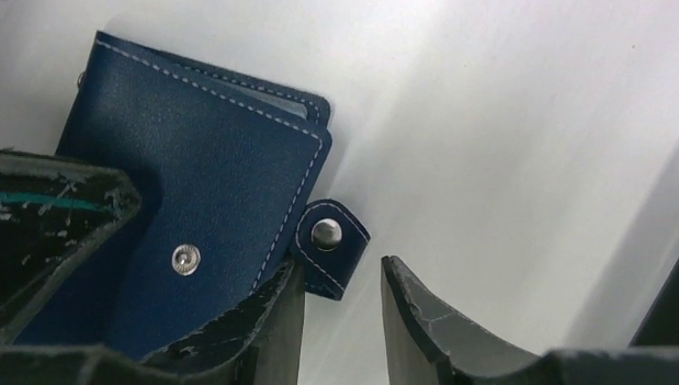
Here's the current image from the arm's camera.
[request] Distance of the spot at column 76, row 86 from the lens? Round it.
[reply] 15 cm
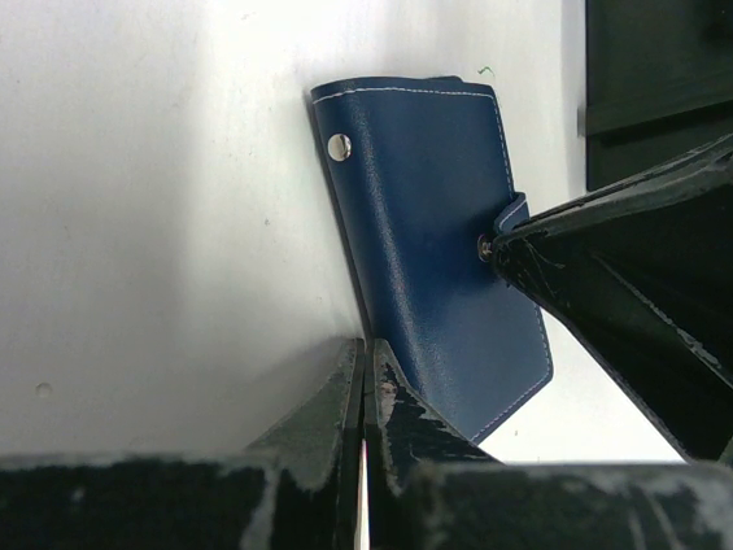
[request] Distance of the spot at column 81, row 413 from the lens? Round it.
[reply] 10 cm
